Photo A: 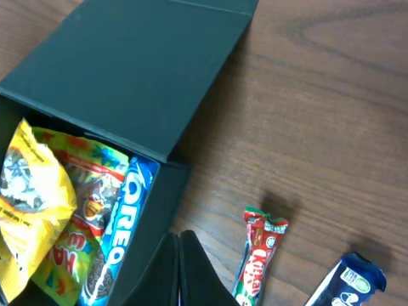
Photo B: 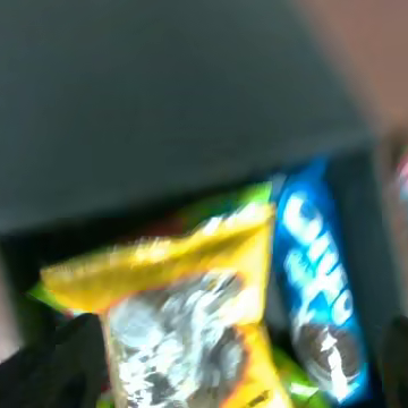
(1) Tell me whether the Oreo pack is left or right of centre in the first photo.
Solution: left
